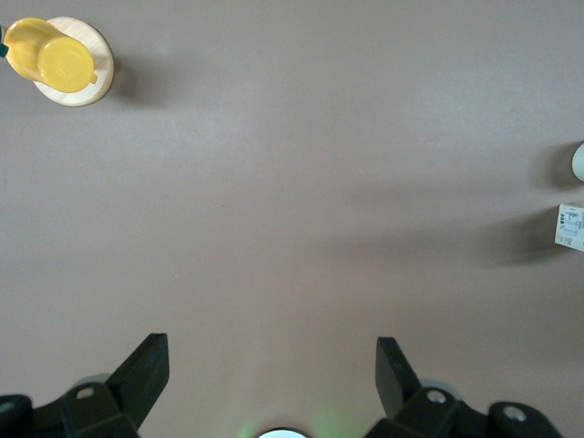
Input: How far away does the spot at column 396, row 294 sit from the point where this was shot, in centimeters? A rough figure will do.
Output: Looks like 65 centimeters.
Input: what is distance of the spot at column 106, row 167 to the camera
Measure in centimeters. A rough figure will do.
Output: Looks like 60 centimeters.
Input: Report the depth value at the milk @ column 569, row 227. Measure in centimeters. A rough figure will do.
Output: The depth is 60 centimeters.
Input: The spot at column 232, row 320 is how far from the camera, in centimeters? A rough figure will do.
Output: Its depth is about 66 centimeters.
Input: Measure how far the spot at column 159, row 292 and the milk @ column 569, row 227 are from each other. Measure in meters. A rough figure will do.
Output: ~0.73 meters
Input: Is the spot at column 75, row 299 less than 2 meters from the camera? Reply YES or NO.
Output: YES.
